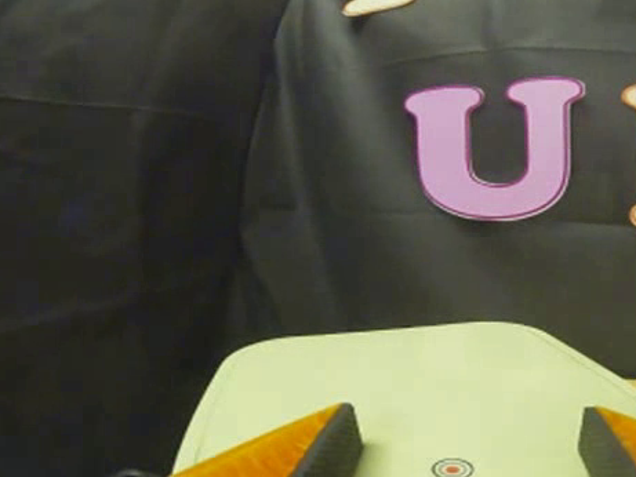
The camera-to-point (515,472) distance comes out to 13 cm.
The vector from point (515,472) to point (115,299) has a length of 67 cm.
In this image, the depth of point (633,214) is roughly 52 cm.
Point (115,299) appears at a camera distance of 66 cm.
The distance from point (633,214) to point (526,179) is 19 cm.
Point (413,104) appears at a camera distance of 74 cm.
